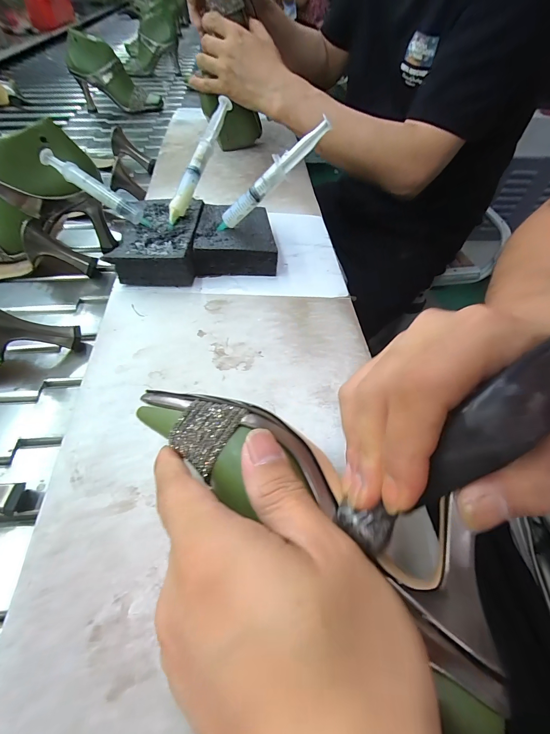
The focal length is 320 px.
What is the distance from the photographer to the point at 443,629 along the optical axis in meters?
0.13

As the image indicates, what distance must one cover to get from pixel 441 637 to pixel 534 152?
152.1 centimetres

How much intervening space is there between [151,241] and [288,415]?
0.24 m

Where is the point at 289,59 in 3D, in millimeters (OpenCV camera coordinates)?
(30, -630, 650)

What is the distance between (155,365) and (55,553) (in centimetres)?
14.4

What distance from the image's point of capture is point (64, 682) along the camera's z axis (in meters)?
0.16

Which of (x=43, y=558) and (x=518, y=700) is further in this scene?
(x=518, y=700)

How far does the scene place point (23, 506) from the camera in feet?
0.83

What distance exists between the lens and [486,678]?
0.410 feet

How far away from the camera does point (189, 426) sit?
16.9 centimetres

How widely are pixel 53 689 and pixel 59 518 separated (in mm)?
82

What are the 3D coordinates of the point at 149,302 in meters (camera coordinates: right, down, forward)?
(-0.128, -0.066, 0.322)

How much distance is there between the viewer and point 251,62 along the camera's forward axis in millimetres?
462

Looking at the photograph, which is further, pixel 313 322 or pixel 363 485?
pixel 313 322

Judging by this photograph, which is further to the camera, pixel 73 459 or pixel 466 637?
pixel 73 459

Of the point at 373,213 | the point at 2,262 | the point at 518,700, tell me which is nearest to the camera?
the point at 518,700

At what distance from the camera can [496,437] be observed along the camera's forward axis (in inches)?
4.38

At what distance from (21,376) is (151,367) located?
0.19 m

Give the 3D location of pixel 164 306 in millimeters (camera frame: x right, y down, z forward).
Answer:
(-112, -61, 320)

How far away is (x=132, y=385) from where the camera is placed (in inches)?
10.31

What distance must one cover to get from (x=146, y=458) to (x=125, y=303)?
0.561ft

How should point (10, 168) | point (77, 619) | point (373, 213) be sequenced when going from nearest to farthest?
point (77, 619) < point (10, 168) < point (373, 213)

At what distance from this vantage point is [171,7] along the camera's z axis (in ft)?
4.75
